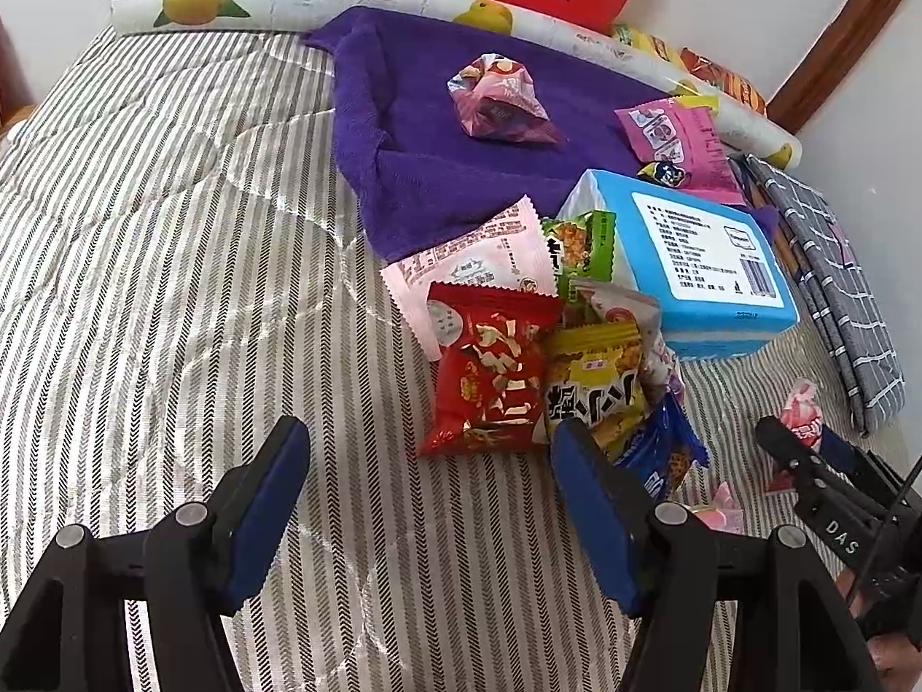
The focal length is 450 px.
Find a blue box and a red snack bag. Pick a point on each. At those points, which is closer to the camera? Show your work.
Blue box: pixel (691, 252), depth ≈ 20.1 cm
Red snack bag: pixel (488, 400), depth ≈ 15.7 cm
Depths: 15.7 < 20.1
Closer: red snack bag
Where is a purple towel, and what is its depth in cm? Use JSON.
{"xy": [428, 183], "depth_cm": 20.8}
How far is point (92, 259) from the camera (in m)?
0.175
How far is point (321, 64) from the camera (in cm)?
30.6
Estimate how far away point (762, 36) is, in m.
0.461
